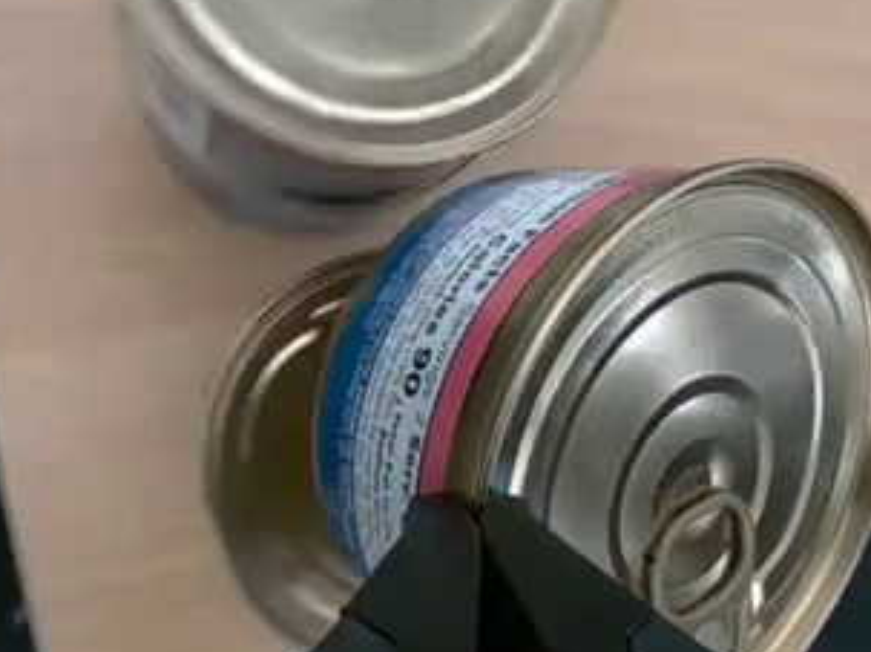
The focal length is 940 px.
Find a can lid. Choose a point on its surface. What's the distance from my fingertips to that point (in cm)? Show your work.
Where the fingertips would meet: at (467, 553), depth ≈ 11.0 cm
Can lid: at (294, 570), depth ≈ 20.8 cm
Forward = object depth - fingertip depth = 20.8 - 11.0 = 9.8 cm
Right of the fingertips ≈ -2.9 cm
Down from the fingertips ≈ 2.1 cm
Distance = sqrt(forward^2 + right^2 + down^2) = sqrt(9.8^2 + (-2.9)^2 + 2.1^2) = 10.4 cm
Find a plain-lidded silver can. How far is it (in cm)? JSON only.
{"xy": [607, 348], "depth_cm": 11.3}
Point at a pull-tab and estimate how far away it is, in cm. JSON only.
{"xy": [697, 573], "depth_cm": 12.9}
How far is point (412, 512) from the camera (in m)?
0.103
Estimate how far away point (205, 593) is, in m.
0.213
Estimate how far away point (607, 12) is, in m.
0.161
